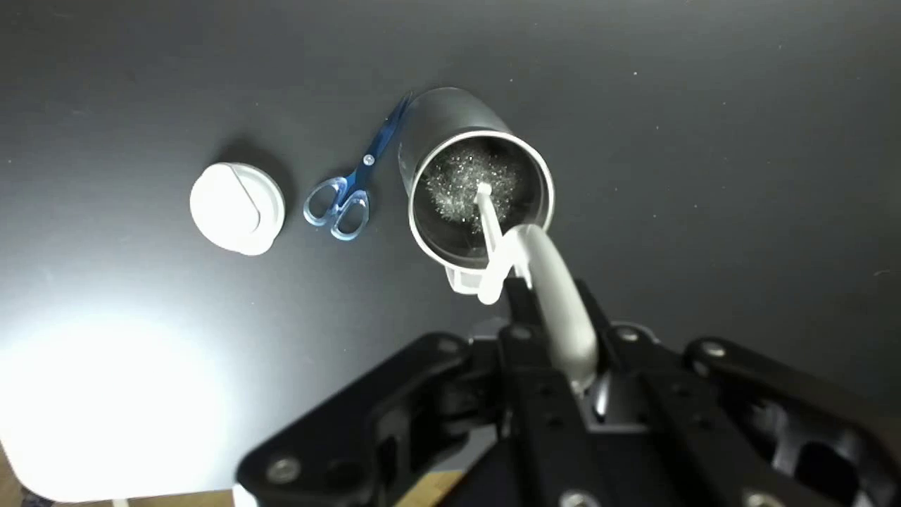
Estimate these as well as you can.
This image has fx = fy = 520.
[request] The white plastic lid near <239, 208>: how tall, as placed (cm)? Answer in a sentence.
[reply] The white plastic lid near <239, 208> stands 1.8cm high.
